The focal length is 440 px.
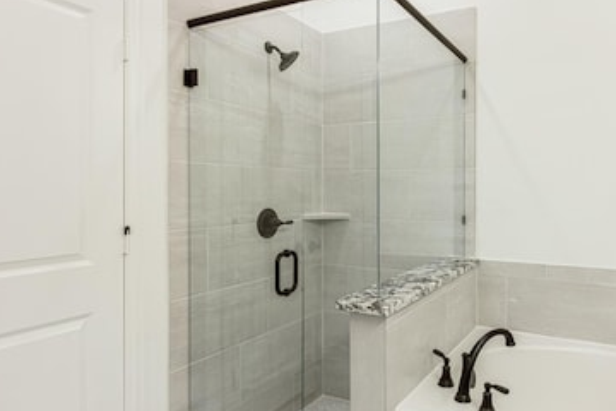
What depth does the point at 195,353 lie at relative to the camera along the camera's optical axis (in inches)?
83.7

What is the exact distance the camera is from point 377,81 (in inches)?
69.1

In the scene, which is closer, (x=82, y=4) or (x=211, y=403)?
(x=82, y=4)

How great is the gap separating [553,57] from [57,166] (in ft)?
6.96

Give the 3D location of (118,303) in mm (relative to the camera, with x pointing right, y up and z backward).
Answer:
(-677, -367, -1876)

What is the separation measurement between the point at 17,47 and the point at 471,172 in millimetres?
1905

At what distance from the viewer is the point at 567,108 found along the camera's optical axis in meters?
1.91

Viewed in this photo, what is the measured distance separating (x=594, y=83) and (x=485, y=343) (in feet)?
4.37

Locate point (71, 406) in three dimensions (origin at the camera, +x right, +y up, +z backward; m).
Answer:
(-0.78, -0.69, -1.76)

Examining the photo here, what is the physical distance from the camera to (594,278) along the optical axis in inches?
74.0

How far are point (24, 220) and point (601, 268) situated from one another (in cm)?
230

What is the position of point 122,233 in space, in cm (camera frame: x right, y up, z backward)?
(-67, -10, -187)

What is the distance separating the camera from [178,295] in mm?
2057

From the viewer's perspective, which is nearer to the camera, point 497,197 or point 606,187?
point 606,187

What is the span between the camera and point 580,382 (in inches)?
72.0

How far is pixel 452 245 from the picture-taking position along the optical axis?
222 centimetres

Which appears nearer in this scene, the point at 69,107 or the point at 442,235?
the point at 69,107

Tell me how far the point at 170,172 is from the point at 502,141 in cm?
157

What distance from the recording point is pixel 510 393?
1.91m

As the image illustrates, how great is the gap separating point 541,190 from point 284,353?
1.49m

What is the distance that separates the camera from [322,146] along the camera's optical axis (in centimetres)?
208
